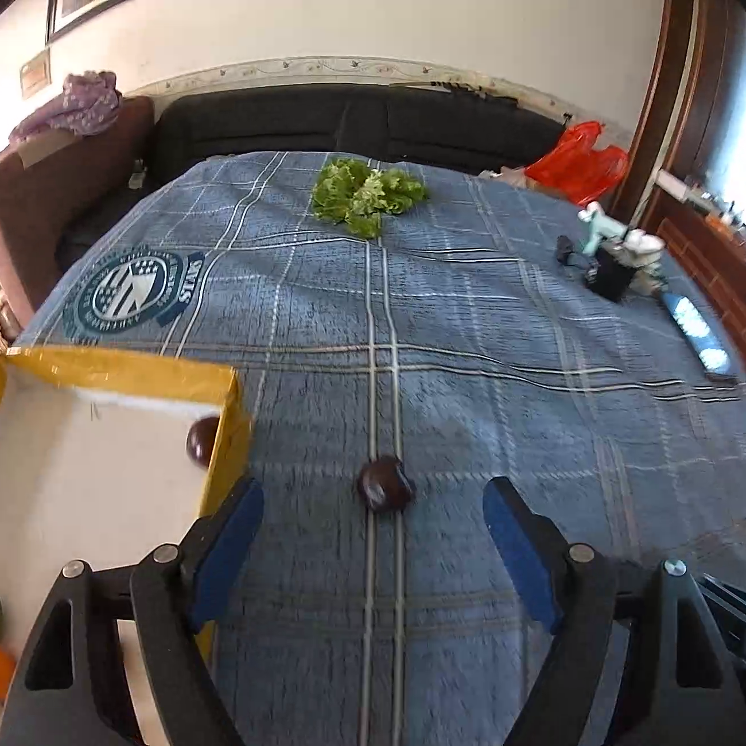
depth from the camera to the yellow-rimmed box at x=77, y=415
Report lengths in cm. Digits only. 17.4
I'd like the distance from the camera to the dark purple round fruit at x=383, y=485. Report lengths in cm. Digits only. 16.0
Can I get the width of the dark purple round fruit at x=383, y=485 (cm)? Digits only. 2.3
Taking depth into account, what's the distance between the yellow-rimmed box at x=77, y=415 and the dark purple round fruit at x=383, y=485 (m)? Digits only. 0.206
